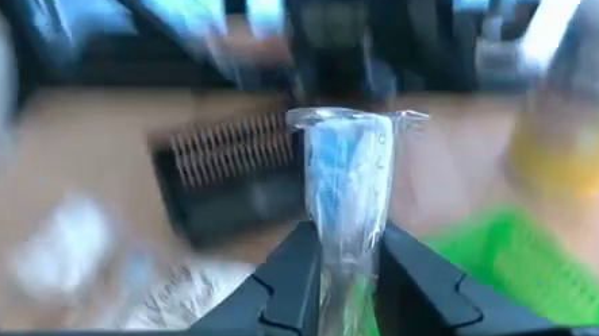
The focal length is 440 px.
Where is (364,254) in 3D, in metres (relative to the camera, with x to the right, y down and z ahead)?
(0.015, 0.019, 0.099)

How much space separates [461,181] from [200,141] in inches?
10.73

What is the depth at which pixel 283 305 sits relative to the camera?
0.06 meters

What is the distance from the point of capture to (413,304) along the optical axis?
0.07m

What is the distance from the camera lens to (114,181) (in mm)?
446

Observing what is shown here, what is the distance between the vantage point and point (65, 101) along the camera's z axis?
53.9 cm

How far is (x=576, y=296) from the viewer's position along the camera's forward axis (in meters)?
0.32

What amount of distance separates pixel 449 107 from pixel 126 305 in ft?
1.43

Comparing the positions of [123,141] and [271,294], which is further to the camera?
[123,141]

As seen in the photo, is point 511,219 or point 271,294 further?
point 511,219

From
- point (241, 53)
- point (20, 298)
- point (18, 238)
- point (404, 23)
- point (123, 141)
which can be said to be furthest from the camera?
point (241, 53)

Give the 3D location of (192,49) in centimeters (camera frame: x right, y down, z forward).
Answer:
(-12.2, -13.6, 50.0)

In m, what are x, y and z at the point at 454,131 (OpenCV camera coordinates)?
(0.188, -0.044, 0.525)

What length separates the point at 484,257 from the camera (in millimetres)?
368

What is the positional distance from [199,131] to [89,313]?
0.18m

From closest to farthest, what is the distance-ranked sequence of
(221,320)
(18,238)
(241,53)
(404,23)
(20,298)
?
(221,320) → (404,23) → (20,298) → (18,238) → (241,53)

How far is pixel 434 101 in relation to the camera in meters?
0.57

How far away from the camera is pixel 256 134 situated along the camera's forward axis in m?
0.44

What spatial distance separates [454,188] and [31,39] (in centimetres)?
47.8

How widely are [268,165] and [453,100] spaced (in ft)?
0.92

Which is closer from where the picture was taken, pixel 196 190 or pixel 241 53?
pixel 196 190

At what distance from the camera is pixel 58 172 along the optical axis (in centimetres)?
45.3

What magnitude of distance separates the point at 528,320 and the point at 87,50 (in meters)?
0.60
